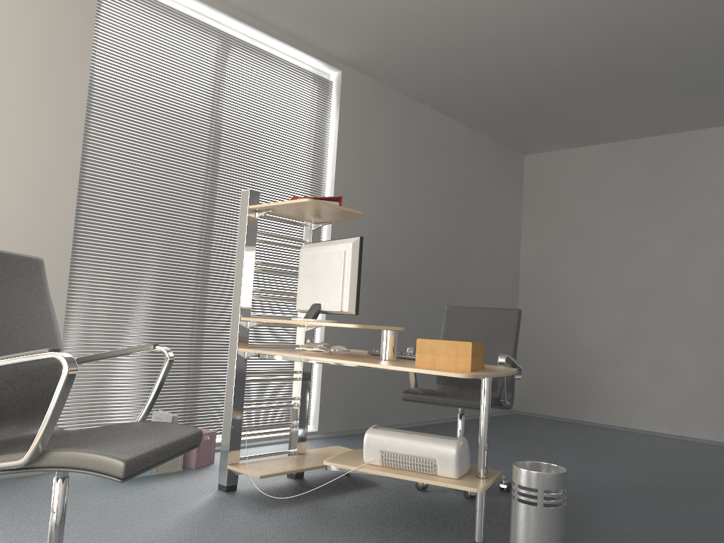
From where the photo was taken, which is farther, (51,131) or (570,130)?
(570,130)

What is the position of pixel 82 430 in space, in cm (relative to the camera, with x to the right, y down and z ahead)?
(-87, 49, 195)

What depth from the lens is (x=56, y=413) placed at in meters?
1.49

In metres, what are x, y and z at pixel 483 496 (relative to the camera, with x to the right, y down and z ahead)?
(0.51, 0.94, 2.62)

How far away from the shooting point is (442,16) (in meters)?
4.23

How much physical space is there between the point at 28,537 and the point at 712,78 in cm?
541

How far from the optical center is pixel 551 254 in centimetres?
702

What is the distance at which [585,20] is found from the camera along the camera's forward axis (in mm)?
4158

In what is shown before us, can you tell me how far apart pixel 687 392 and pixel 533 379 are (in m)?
1.58

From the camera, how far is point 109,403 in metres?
3.69

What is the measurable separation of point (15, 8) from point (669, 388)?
6075mm

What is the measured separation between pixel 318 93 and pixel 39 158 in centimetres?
228

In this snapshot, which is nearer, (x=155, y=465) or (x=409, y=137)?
(x=155, y=465)

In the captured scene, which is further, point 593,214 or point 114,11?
point 593,214

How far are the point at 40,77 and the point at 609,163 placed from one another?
5486 millimetres

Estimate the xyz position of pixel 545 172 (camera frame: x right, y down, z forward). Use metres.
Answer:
(2.10, -1.14, 7.18)

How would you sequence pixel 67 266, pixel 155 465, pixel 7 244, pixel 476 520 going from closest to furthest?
pixel 155 465 < pixel 476 520 < pixel 7 244 < pixel 67 266

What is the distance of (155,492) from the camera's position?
311cm

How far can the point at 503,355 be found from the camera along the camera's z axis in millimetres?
3396

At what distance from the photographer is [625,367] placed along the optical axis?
6.36m

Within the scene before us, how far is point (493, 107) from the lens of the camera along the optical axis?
19.3 ft

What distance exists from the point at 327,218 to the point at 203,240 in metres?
1.15

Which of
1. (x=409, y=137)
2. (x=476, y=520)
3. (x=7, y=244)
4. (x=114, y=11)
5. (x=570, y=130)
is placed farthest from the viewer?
(x=570, y=130)
